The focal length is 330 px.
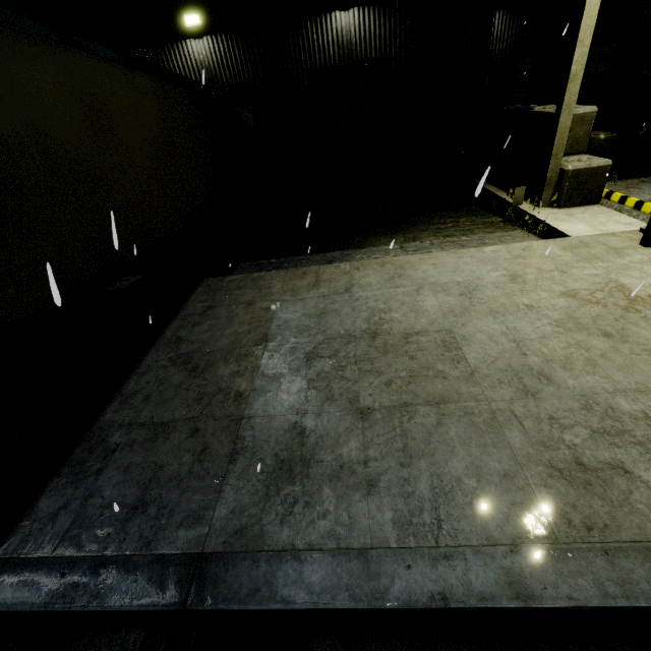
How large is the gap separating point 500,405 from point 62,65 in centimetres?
611

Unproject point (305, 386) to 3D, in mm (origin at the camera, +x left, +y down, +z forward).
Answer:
(227, 692, 3723)

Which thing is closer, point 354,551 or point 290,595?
point 290,595

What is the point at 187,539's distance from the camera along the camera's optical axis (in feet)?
8.23

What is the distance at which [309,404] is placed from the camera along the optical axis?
348 centimetres

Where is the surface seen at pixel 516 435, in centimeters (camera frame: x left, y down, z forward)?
(-167, 97, 286)

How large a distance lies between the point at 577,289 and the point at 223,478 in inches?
202

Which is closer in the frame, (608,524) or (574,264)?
(608,524)

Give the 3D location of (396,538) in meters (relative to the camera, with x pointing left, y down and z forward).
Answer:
(-0.50, 1.52, 2.32)

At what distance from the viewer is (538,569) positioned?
2.05m

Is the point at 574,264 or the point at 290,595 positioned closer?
the point at 290,595

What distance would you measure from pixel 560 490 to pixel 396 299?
3128 millimetres

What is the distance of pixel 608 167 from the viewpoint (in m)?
7.36

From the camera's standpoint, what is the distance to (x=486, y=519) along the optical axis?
92.4 inches

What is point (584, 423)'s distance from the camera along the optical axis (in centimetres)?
286

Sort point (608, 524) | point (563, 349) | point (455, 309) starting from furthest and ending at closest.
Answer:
point (455, 309), point (563, 349), point (608, 524)

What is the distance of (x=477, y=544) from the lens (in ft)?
7.30

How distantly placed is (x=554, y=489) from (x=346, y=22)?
46.0 feet

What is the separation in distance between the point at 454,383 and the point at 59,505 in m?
3.90

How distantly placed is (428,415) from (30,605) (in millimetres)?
3360

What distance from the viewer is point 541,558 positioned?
2092mm

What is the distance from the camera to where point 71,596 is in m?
2.27

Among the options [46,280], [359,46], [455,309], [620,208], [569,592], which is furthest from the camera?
[359,46]
